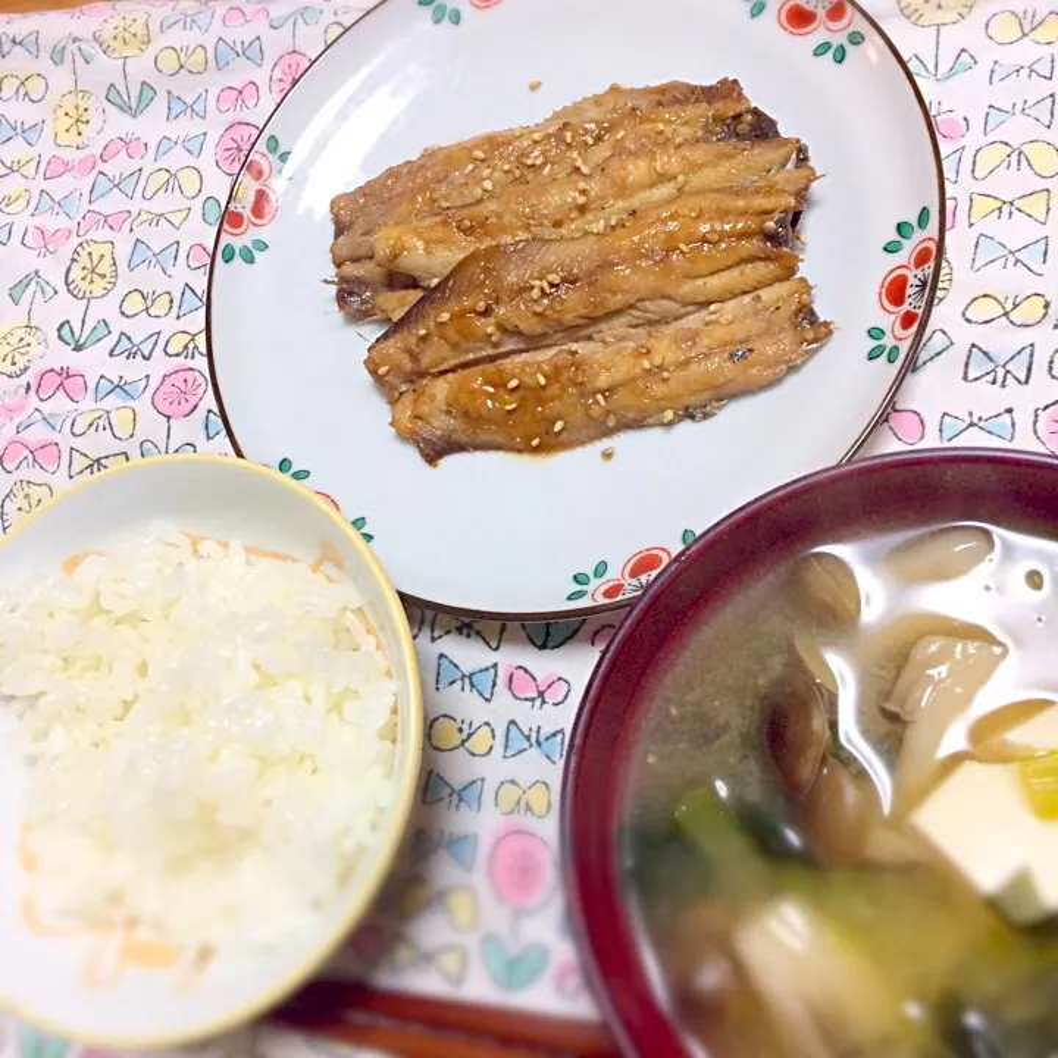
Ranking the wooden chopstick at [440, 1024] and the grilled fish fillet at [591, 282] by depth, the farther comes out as the grilled fish fillet.
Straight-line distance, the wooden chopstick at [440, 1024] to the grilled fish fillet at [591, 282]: 216 mm.
